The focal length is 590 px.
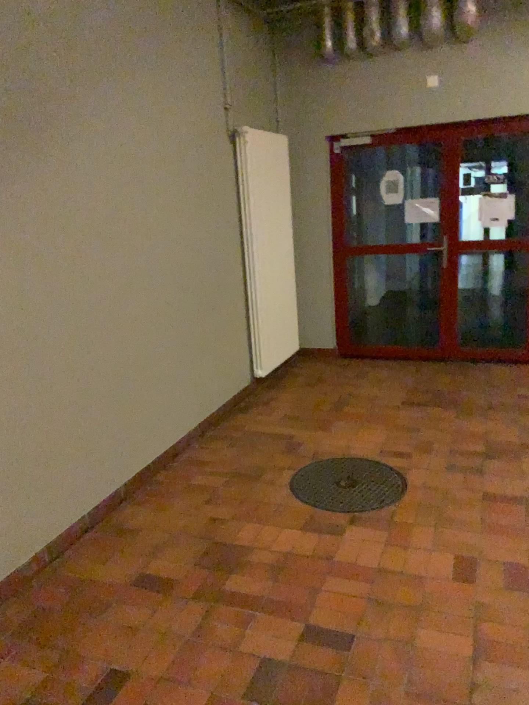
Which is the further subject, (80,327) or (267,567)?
(80,327)

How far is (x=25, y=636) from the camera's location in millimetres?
2275

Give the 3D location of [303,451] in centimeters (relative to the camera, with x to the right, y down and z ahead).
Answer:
(26, 69, 378)

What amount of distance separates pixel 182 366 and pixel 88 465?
109cm

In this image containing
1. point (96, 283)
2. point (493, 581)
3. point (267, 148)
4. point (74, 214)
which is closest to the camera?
point (493, 581)

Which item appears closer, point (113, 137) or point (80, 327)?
point (80, 327)

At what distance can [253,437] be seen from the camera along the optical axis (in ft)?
13.3

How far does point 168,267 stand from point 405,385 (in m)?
2.24

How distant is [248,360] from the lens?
192 inches

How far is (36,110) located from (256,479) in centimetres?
224

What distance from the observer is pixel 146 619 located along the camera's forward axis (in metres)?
2.33

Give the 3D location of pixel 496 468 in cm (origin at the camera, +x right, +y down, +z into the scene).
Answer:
(134, 71, 338)

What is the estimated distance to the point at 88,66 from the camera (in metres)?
2.95

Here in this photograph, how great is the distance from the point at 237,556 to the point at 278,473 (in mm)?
848

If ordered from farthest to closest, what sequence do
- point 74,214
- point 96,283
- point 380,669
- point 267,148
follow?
1. point 267,148
2. point 96,283
3. point 74,214
4. point 380,669

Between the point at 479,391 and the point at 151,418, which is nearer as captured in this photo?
the point at 151,418

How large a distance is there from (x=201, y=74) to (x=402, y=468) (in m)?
2.95

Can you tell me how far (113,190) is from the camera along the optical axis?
319 centimetres

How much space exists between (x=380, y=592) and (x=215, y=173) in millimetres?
3131

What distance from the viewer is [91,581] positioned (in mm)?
2588

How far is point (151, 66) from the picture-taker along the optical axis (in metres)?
3.47

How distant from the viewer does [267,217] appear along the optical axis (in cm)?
492

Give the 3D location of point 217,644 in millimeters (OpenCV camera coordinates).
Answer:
(-170, 1114, 2176)
